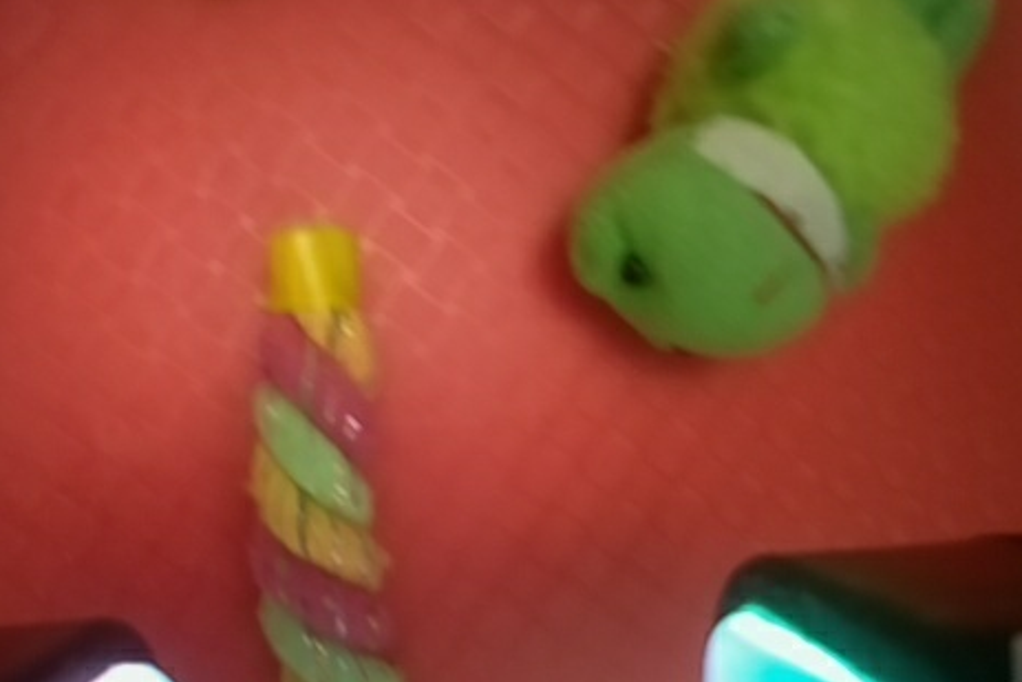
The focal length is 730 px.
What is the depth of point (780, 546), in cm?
13.2
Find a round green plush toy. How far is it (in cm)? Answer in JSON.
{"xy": [780, 184], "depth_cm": 9.2}
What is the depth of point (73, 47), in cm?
10.3
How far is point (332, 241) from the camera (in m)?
0.097
